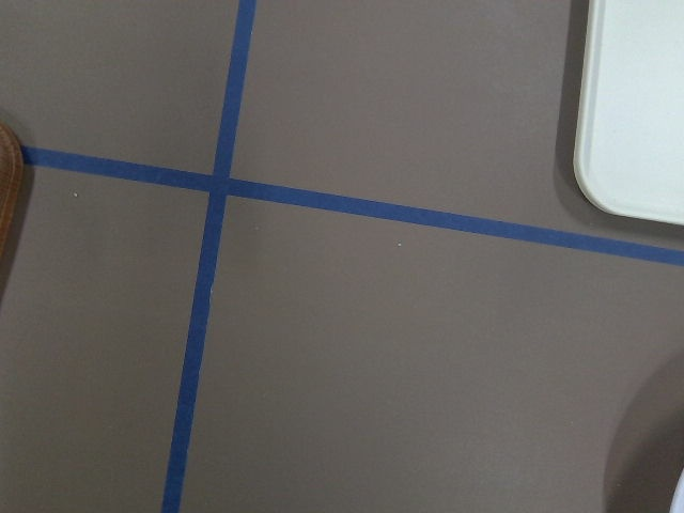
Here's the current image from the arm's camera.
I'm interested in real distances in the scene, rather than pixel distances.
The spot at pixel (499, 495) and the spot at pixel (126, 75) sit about 0.338 m from each other.
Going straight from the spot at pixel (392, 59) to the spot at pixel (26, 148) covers 0.222 m.
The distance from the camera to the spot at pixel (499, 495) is 0.306 m.
